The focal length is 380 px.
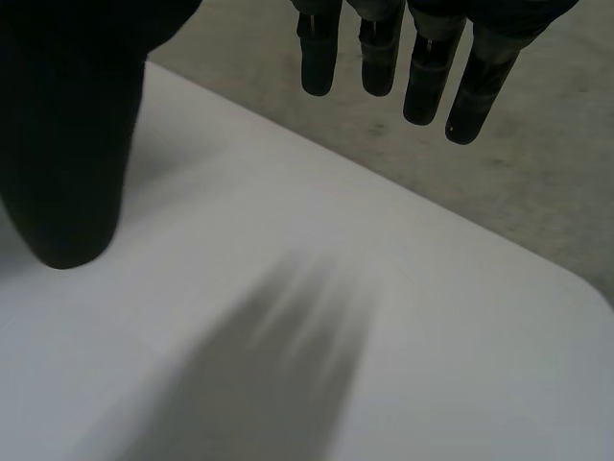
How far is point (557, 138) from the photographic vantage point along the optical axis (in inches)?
22.51

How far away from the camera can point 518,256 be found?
24.19 inches

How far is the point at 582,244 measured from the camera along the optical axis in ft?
2.024

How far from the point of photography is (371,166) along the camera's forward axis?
0.679 m

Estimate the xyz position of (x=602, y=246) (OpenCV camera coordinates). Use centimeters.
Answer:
(48.6, 3.1, 60.9)

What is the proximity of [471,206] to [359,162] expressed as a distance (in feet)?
0.683

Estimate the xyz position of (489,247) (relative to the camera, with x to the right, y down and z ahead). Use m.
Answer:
(0.299, 0.032, 0.605)

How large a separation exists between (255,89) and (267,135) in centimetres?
12.2

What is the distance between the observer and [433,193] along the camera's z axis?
660mm

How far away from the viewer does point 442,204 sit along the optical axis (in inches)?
26.00

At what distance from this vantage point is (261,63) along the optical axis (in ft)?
2.223

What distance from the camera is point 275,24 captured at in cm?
64.5

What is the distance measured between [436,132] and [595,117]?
0.219 meters

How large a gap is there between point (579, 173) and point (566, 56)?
17.5 centimetres

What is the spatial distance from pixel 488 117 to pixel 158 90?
0.544 meters

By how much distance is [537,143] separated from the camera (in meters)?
0.582

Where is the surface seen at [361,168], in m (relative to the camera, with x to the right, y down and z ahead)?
(0.100, -0.102, 0.655)

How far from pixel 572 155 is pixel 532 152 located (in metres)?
0.054
